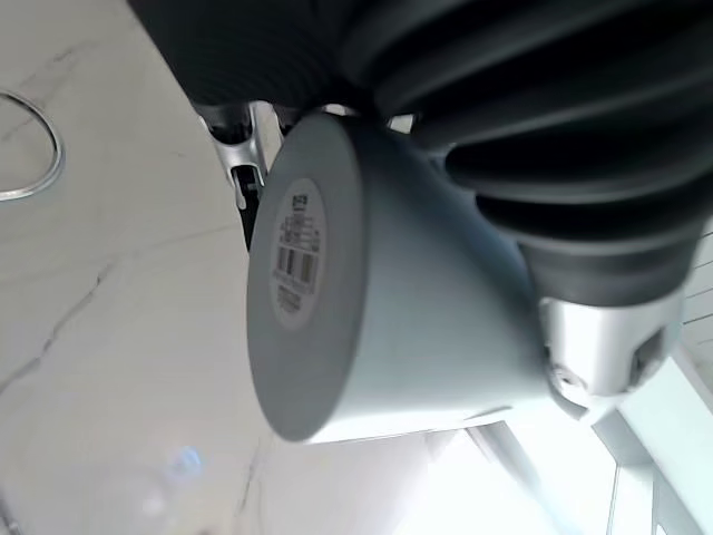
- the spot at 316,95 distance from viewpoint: 0.079 m.
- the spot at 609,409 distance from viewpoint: 0.089 m.
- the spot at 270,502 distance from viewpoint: 0.693 m.
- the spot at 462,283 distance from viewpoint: 0.080 m.
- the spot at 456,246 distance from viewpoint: 0.080 m.
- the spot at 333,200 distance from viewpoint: 0.079 m.
